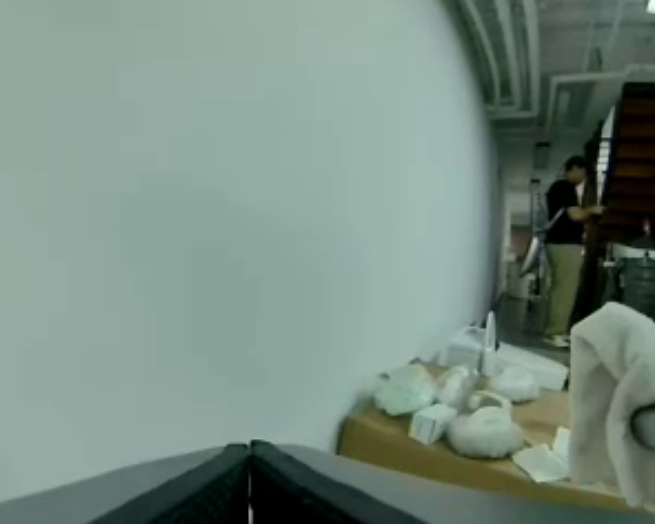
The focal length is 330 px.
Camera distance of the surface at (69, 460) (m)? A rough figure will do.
0.23
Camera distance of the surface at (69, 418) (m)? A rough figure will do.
0.24
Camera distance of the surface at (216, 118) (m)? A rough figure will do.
0.38
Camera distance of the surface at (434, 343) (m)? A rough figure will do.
1.48
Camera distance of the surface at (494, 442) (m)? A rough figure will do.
0.61
